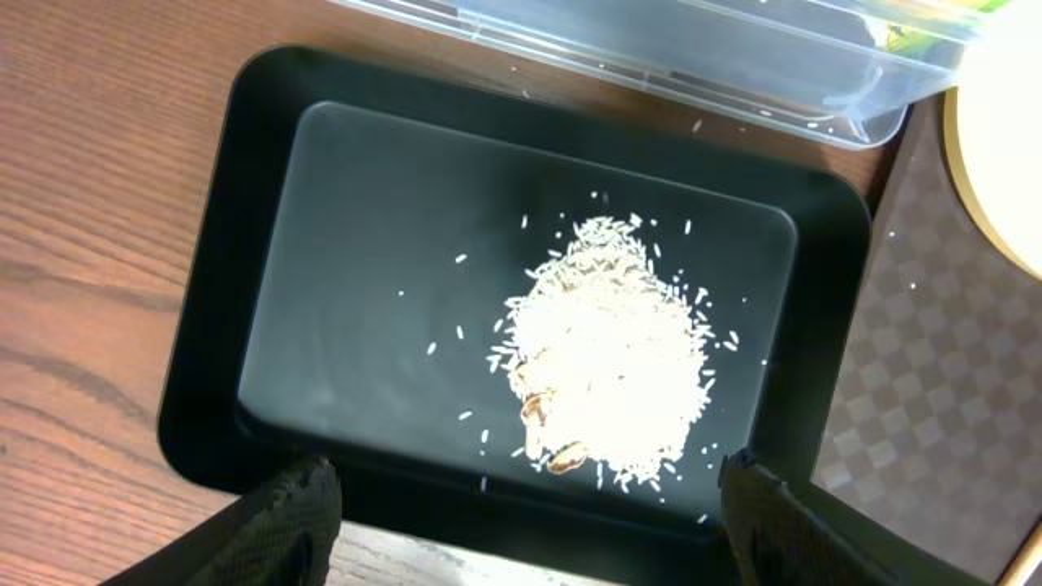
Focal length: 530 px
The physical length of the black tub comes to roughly 27 cm.
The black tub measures 19 cm across.
